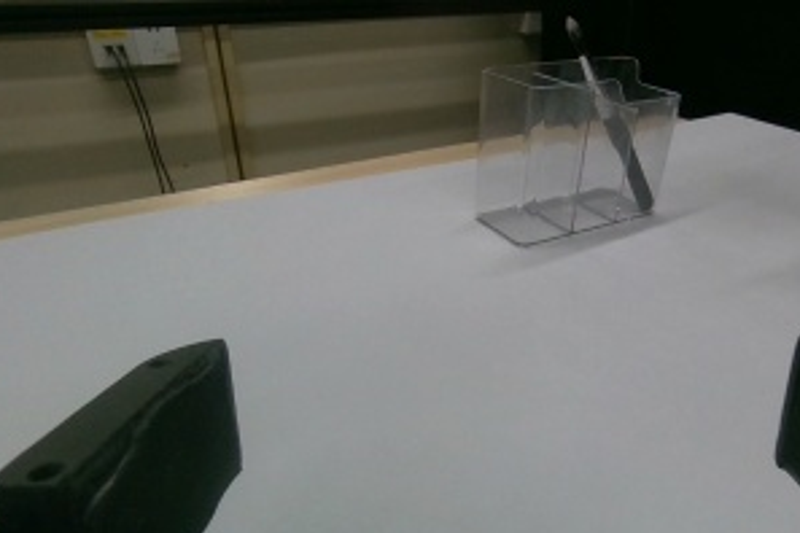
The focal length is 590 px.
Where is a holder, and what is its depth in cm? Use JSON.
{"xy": [575, 138], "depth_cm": 35.5}
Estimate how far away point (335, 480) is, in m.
0.216
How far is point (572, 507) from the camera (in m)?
0.208
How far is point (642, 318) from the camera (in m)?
0.313
